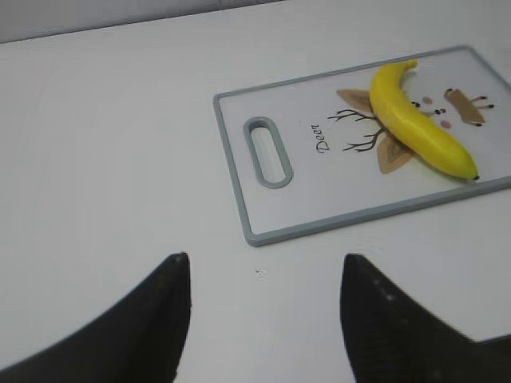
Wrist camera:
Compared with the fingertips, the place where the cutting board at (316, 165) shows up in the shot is higher.
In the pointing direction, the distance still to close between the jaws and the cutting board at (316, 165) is 31.3cm.
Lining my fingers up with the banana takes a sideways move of 15.7cm to the right.
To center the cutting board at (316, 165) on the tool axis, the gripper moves 6.1cm to the right and 6.6cm down.
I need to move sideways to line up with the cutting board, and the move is 6.1cm to the right.
